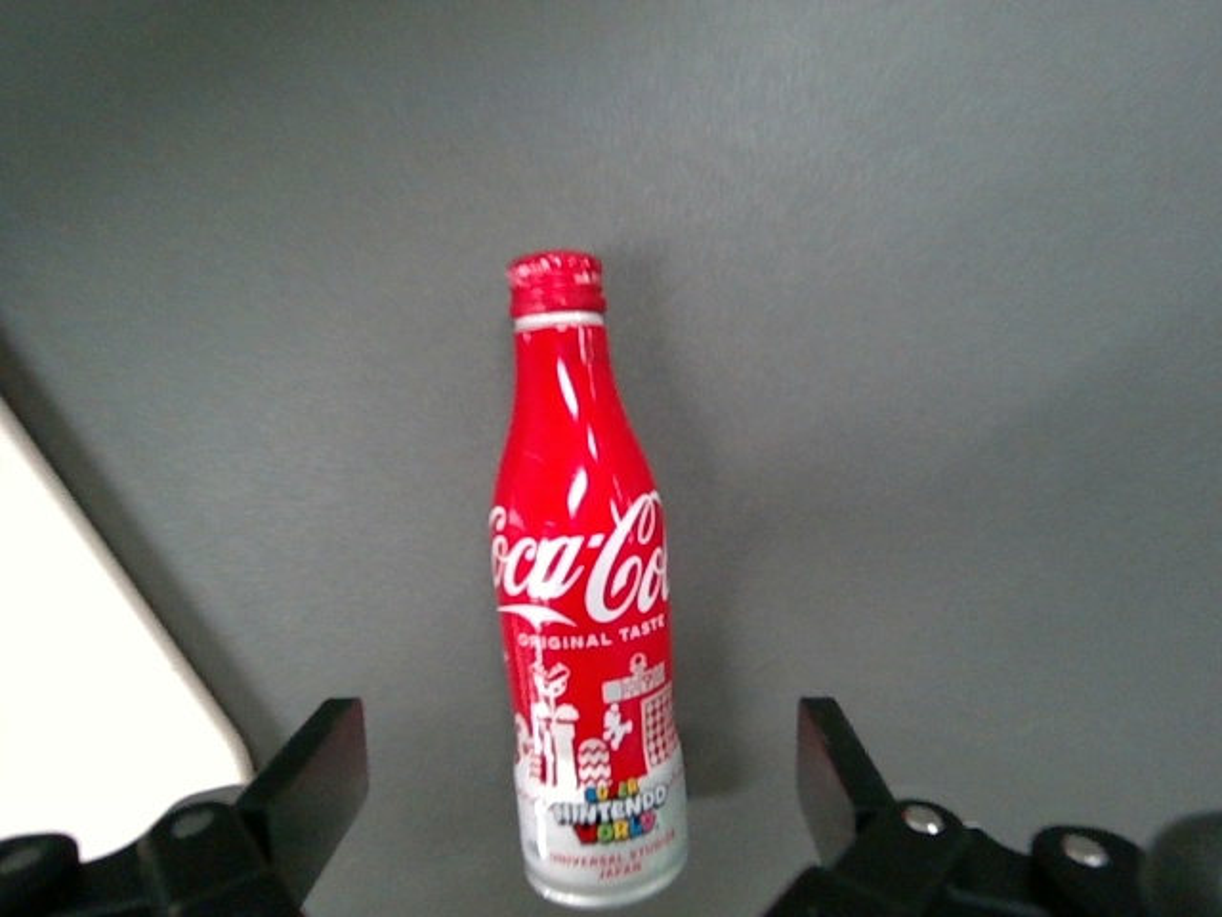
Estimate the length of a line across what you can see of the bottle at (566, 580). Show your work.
True size ≈ 5.0 cm
Opposite edges: (494, 586), (667, 572)
Apparent size = sqrt((667 - 494)^2 + (586 - 572)^2) = 174 px
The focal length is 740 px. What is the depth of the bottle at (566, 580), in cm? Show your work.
Distance from the camera = focal length * true size / apparent size = 740 * 5.0 / 174 = 21.3 cm
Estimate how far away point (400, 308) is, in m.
0.246
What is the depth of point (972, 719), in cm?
24.7
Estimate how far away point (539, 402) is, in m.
0.205
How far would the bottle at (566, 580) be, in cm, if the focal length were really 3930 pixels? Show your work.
Distance from the camera = focal length * true size / apparent size = 3930 * 5.0 / 174 = 112.9 cm
